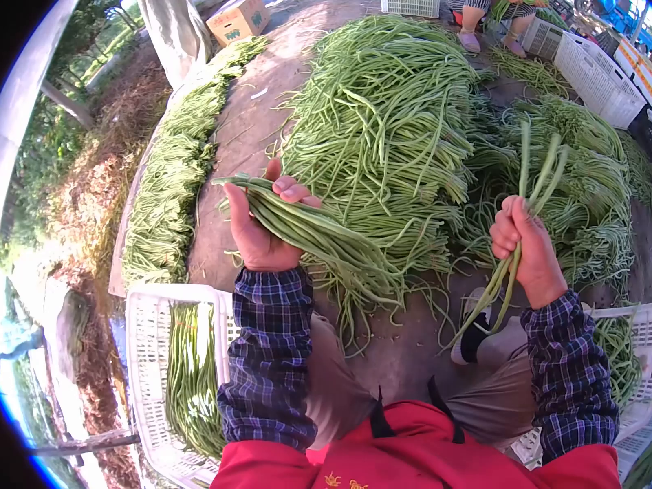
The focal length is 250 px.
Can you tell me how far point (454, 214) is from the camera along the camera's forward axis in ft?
2.098

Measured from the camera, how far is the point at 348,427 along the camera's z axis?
1.156 ft

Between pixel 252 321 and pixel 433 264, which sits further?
pixel 433 264

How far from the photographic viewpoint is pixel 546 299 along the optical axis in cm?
21.1

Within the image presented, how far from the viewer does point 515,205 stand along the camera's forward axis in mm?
226

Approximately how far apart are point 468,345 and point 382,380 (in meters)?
0.283

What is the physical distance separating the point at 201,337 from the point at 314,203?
24.24 inches

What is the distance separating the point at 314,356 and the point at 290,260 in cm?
14.1

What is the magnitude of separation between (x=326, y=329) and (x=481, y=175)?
808 millimetres

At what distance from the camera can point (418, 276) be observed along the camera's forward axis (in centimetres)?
71.6

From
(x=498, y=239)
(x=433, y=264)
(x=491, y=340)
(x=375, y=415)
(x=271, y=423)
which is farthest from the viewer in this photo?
(x=433, y=264)

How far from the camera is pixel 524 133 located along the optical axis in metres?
0.646

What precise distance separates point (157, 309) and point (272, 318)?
70.4cm

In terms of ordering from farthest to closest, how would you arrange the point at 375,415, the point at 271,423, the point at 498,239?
the point at 375,415 → the point at 498,239 → the point at 271,423

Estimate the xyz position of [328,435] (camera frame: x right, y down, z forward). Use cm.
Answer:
(-0.4, 32.2, 33.4)

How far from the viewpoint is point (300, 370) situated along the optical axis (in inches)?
10.75

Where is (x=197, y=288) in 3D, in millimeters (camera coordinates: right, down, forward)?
(-481, 161, 839)

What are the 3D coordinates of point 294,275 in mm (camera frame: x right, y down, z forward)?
(-36, 36, 284)

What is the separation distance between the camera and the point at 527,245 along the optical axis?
227mm

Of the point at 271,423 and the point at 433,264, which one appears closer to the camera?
the point at 271,423

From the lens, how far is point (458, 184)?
58.5 cm

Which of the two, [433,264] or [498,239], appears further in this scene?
[433,264]

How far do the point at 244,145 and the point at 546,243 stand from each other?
47.59 inches
